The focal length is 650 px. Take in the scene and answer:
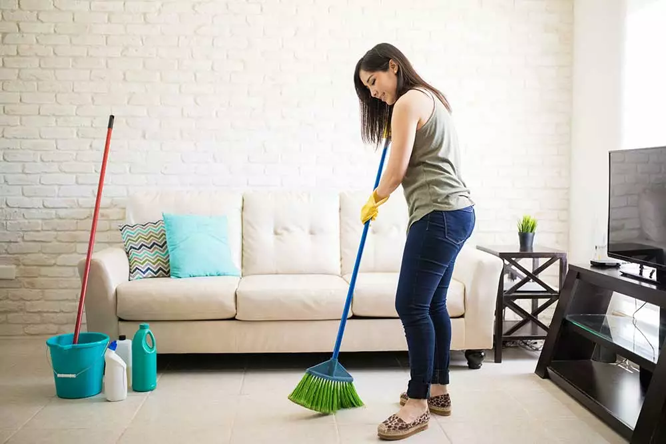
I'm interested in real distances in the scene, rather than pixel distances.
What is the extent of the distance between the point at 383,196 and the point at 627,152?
1156 mm

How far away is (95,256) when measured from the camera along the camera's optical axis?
3.13 metres

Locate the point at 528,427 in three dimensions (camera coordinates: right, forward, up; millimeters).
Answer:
(746, 2488, -785)

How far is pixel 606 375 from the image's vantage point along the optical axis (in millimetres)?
2955

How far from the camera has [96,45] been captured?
389 cm

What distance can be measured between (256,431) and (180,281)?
1.04 metres

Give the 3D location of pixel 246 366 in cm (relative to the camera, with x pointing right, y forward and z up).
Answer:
(-44, 329, -73)

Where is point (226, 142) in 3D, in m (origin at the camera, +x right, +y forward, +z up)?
(-0.65, 3.97, 0.48)

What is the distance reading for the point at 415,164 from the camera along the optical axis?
2396mm

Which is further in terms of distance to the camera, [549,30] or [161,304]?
[549,30]

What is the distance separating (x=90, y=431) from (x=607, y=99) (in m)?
3.12

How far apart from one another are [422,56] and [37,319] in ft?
9.31

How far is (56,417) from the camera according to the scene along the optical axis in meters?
2.56

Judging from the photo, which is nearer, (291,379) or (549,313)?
(291,379)

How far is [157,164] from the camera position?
395 cm

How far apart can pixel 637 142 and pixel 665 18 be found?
24.5 inches

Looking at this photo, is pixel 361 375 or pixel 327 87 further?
pixel 327 87

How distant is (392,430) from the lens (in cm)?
235

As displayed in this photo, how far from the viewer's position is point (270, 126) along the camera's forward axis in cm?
398

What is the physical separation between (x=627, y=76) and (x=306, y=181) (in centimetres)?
189

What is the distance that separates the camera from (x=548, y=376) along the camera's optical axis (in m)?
3.08
